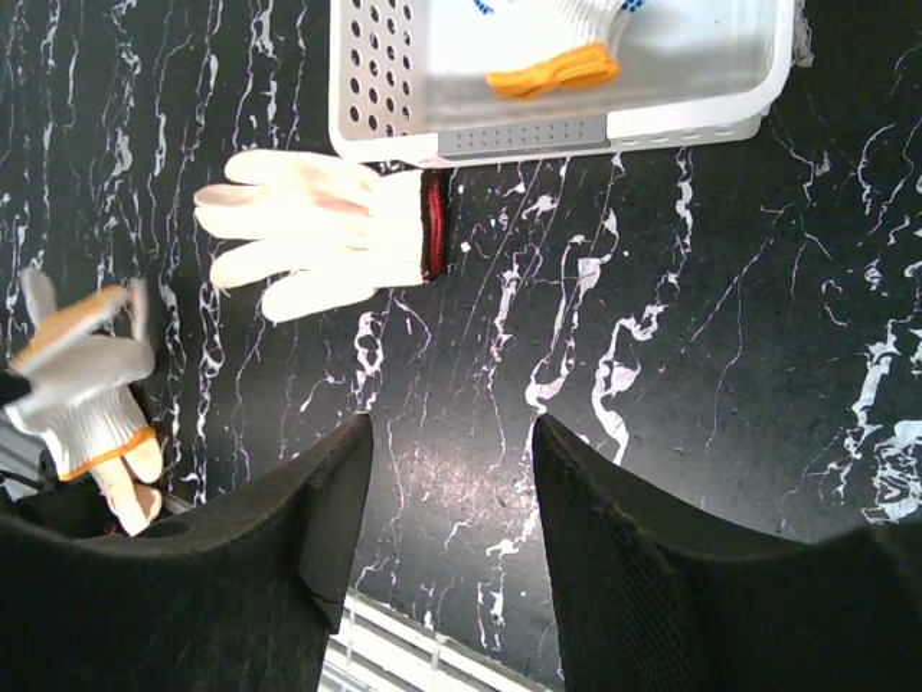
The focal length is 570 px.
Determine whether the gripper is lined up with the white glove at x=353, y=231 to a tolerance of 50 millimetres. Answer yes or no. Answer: No.
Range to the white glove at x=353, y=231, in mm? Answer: 374
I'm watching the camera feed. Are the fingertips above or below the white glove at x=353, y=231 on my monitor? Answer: Below.
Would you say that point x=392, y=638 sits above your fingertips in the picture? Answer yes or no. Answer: No.
